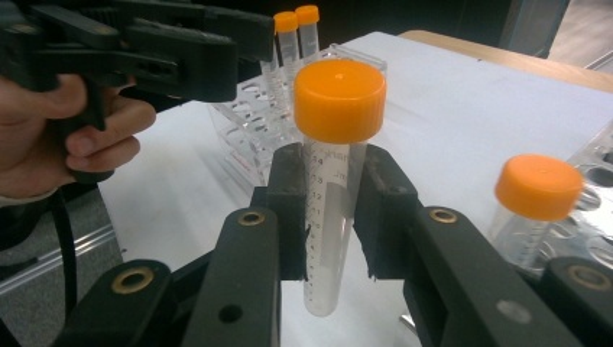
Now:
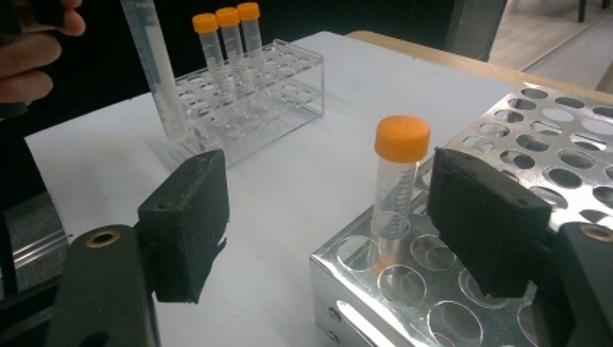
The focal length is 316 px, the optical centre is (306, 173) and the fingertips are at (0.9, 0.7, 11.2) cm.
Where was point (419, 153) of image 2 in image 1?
[562, 211]
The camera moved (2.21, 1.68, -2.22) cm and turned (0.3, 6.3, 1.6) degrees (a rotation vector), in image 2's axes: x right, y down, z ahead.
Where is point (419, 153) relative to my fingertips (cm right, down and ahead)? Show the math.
In image 1: (562, 211)
Lens distortion: small
Corrected for the turn = (562, 211) rotated by (-0.3, -6.3, -1.6) degrees = (510, 204)
Parallax in x = 510 - 419 = 91 px
Pixels from centre = 510 - 306 = 204 px
Depth = (focal length * move right - pixels from centre * move ahead) / parallax = (316 * 2.21 - 204 * (-2.22)) / 91 = (698.36 - (-452.88)) / 91 = 1151.24 / 91 = 12.7 cm
Right of the camera = (x - centre x) * depth / focal length = (419 - 306) * 12.7 / 316 = 4.5 cm
Down from the camera = (y - centre y) * depth / focal length = (153 - 173) * 12.7 / 316 = -0.8 cm
From the fingertips = (right, down, depth) - fingertips = (4.5, -0.8, 12.7) - (0.9, 0.7, 11.2) = (3.6, -1.5, 1.5) cm
Is that point where the fingertips would close? no
